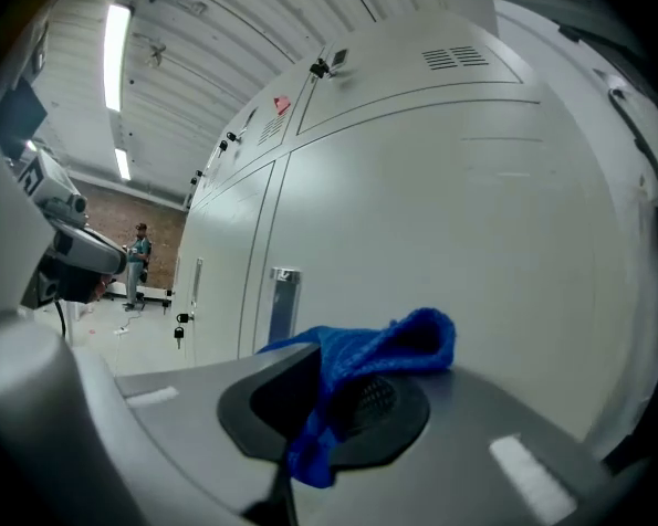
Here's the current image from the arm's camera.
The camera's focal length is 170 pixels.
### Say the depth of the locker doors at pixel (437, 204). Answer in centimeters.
9.0 cm

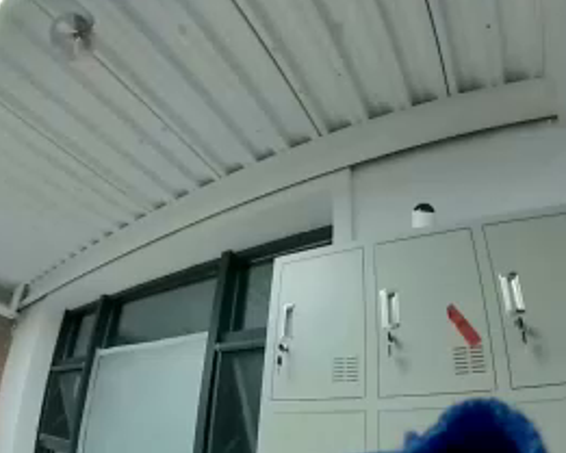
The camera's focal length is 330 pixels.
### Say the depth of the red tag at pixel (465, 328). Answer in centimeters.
63.4 cm

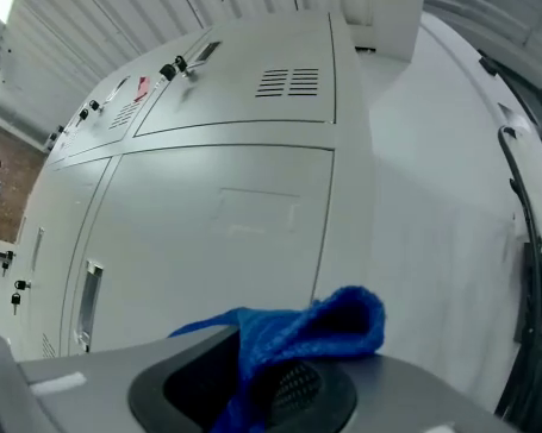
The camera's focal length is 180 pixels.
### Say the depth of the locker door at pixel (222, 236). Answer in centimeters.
13.1 cm

